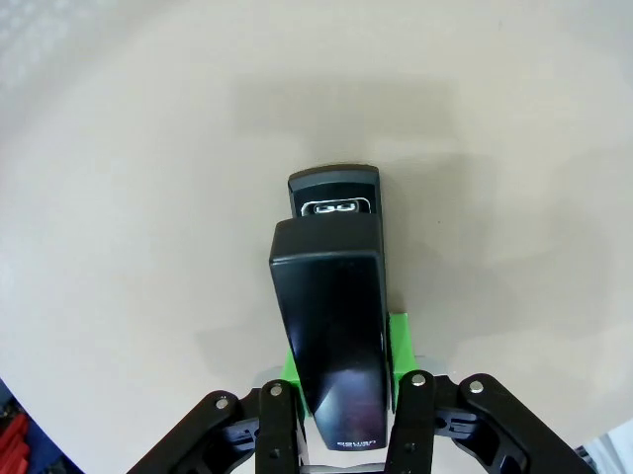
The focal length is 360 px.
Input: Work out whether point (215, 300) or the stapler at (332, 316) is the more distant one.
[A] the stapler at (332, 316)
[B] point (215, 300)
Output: B
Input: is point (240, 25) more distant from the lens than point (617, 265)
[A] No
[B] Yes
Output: A
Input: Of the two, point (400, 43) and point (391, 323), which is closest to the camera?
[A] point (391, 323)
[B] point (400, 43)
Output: B
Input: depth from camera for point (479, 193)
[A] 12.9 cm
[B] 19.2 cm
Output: A
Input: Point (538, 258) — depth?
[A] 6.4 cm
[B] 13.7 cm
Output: B
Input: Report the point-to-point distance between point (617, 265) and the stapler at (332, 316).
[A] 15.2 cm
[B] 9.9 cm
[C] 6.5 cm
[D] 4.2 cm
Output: A
